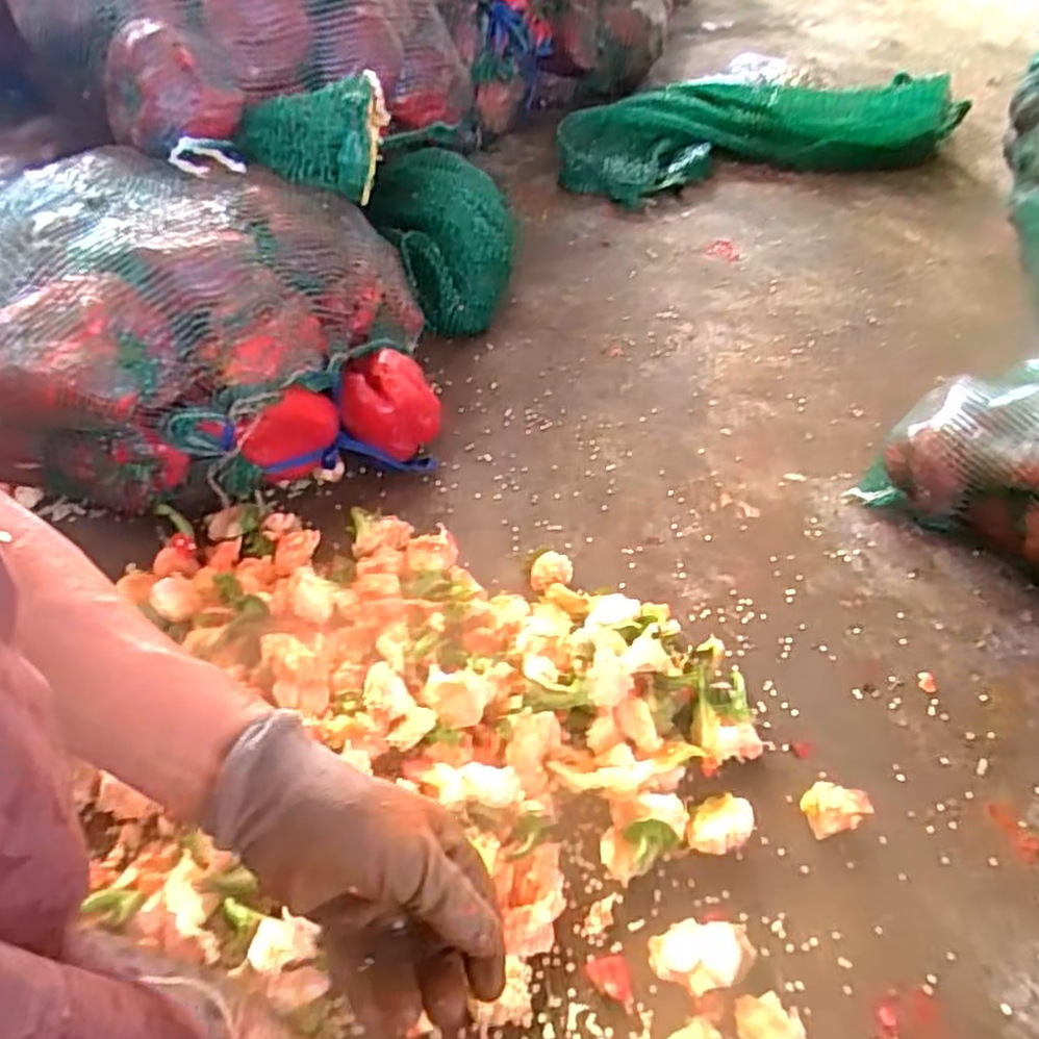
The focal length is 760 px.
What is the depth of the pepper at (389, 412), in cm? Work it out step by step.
Endpoints: (389, 348), (389, 458)
Actual span ≈ 9.7 cm
Span in the image = 458 − 348 = 110 px
Depth = focal length × actual span / span in the image = 760 × 9.7 / 110 = 67.0 cm
